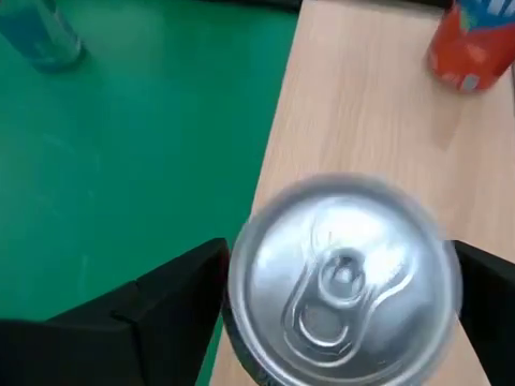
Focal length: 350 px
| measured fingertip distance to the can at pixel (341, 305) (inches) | 1.1 |
